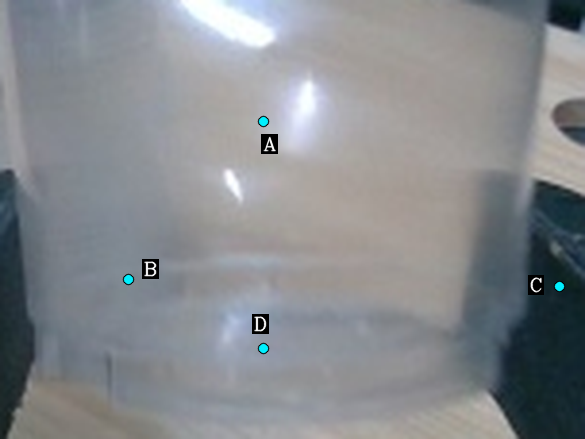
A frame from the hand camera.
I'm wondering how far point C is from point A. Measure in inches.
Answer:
Close to 1.4 in.
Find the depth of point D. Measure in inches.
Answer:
Roughly 3.3 in from the viewpoint.
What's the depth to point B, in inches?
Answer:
Its depth is about 3.2 in.
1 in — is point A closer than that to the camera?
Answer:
no
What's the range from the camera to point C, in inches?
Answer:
The camera is 3.5 in from point C.
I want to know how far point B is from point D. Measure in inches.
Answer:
I'd say 0.6 in.
